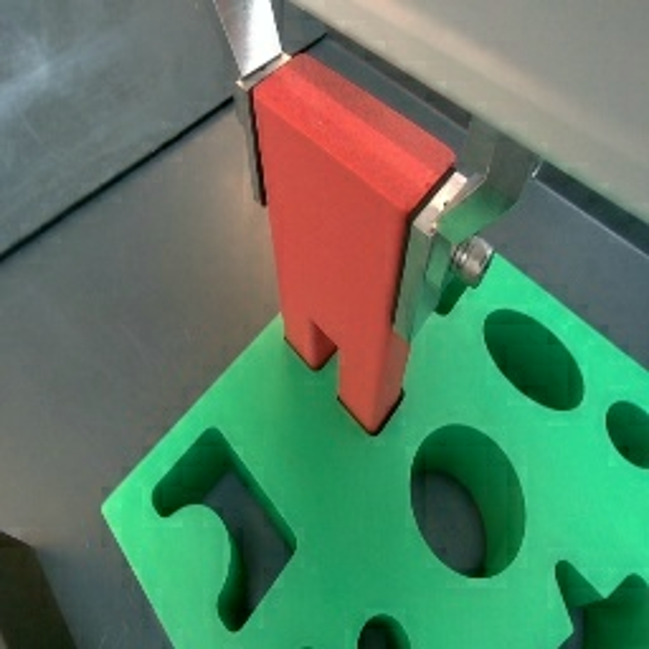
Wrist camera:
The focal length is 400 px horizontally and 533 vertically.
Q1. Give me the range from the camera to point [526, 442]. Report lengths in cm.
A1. 18.7 cm from the camera.

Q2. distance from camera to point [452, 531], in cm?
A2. 21.5 cm, roughly.

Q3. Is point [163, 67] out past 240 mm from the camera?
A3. Yes.

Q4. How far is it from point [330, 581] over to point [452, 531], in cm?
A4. ~8.8 cm

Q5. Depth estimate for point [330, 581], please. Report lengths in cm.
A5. 16.1 cm, roughly.

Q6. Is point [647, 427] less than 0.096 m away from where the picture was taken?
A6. No.

